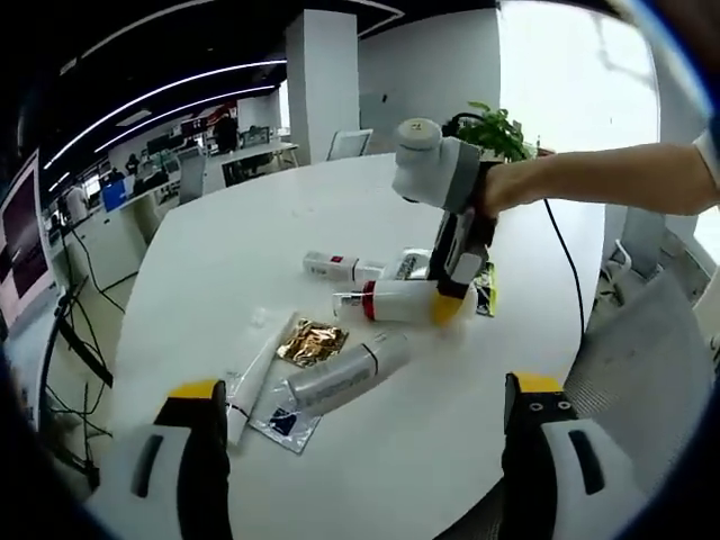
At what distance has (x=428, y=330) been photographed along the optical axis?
268 millimetres

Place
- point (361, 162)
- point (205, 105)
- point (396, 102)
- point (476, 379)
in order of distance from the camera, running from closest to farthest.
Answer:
point (476, 379) < point (361, 162) < point (396, 102) < point (205, 105)

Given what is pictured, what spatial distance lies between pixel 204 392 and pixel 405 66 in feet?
11.554

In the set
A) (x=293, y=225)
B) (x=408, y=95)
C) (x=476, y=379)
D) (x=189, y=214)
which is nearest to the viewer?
(x=476, y=379)

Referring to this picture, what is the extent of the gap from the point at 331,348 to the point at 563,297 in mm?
368

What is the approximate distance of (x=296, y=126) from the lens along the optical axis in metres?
2.532

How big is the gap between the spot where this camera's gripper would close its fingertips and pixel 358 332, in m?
0.148

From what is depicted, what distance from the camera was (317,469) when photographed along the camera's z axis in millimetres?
144

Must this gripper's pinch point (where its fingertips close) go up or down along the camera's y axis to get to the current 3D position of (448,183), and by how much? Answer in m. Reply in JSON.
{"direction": "up", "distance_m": 0.119}

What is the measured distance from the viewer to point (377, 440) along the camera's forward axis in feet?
0.550

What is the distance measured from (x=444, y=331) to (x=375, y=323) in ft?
0.277

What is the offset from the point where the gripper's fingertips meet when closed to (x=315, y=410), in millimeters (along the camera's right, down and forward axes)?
(-44, 82, 68)

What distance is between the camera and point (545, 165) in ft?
0.521

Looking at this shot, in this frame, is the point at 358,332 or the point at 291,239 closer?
the point at 358,332

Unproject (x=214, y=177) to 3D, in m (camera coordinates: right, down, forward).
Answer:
(-1.382, -0.843, 1.732)

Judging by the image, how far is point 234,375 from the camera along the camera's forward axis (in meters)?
0.189

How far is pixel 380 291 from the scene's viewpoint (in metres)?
0.269

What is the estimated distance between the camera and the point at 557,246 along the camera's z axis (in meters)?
0.417

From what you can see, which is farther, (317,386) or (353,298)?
(353,298)

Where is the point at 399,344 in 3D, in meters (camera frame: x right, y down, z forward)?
(0.035, 0.077, 0.232)

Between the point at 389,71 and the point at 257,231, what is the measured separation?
3.350 m

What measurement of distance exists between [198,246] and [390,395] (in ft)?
1.709

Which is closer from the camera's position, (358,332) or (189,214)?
(358,332)

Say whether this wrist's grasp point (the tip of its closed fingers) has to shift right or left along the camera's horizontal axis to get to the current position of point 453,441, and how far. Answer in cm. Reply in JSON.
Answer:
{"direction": "right", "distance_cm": 8.1}

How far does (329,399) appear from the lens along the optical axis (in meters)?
0.202

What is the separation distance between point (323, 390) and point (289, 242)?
32.0 cm

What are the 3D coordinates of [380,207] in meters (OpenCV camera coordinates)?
(0.037, -0.152, 0.570)
